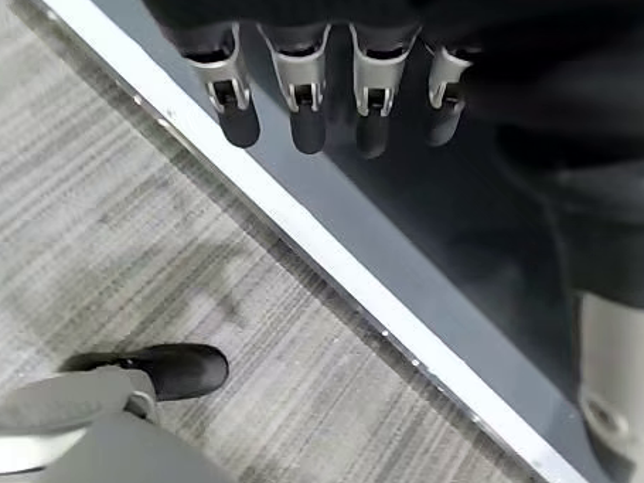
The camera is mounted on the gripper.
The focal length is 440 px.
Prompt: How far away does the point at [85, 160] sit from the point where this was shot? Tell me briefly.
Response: Looks like 0.599 m.

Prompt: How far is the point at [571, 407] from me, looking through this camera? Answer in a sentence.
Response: It's 0.549 m away.

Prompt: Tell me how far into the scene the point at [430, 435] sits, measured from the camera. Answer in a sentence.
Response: I'd estimate 0.652 m.

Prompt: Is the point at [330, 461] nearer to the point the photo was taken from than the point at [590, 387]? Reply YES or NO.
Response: NO

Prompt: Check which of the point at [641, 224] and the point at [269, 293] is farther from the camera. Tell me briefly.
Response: The point at [269, 293], I'd say.

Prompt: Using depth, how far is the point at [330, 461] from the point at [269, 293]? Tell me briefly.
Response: About 0.245 m.

